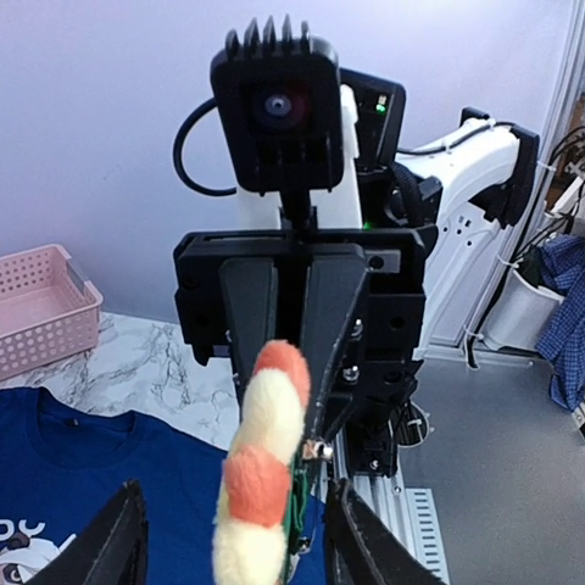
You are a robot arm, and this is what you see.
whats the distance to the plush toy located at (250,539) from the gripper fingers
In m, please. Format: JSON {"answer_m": 0.039}
